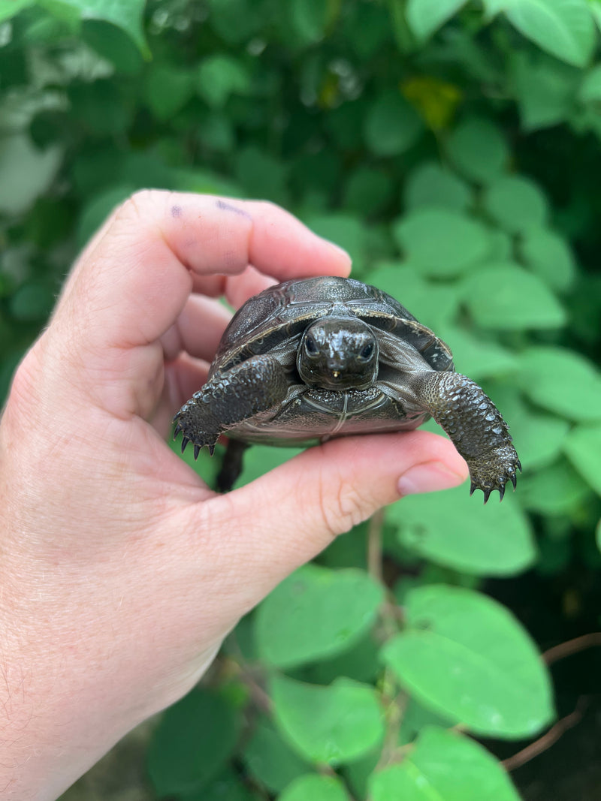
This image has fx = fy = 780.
the broad green leaf at column 470, row 661 longest visible dimension = 5.9 centimeters
depth of the tortoise at column 339, row 380 = 22.4 centimeters
Distance (the broad green leaf at column 470, row 661, the tortoise at column 339, row 380) = 10.4 centimeters
the tortoise at column 339, row 380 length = 8.7 centimeters
distance from camera to the broad green leaf at column 470, row 661 = 25.1 centimeters
